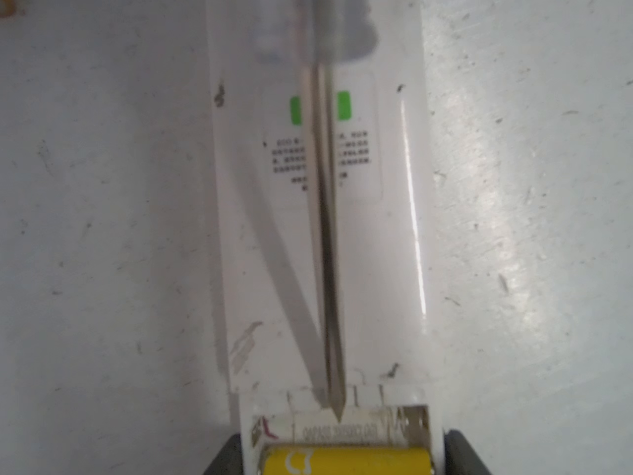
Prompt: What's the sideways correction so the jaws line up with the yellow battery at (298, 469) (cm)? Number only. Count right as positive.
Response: -0.8

